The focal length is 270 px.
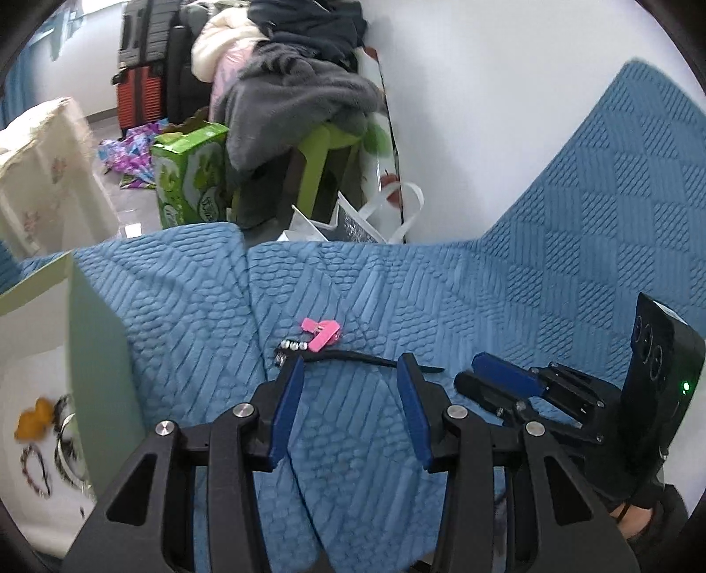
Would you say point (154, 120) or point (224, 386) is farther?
point (154, 120)

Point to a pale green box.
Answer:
[95, 335]

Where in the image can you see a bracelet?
(33,470)

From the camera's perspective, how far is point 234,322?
0.227 meters

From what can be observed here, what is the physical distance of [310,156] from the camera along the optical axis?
0.510 m

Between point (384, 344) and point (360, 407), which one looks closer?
point (360, 407)

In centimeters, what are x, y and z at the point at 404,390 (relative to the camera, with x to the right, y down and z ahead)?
(2.2, 4.0, 10.1)

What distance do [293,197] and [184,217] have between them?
0.290 meters

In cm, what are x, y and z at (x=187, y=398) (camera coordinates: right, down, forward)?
(-13.0, 8.7, 17.7)

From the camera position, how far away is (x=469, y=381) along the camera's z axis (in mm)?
152

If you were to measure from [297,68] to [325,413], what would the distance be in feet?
1.884

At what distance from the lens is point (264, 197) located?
0.750 metres

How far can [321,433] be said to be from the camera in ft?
0.648

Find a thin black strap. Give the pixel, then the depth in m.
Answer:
(353, 358), 0.242 m

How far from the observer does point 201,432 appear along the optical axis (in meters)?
0.068

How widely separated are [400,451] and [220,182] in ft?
2.451

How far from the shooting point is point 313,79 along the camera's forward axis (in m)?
0.406

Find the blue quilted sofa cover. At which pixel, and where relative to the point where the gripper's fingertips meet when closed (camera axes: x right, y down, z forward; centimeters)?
(551, 282), offset (29.5, -4.6, 18.3)

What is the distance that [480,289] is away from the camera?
38.2 centimetres

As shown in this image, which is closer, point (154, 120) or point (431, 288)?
point (431, 288)

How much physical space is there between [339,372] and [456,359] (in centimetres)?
14.3

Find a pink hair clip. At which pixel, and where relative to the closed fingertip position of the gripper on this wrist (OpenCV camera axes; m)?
[322,332], offset (-0.023, 0.002, 0.107)
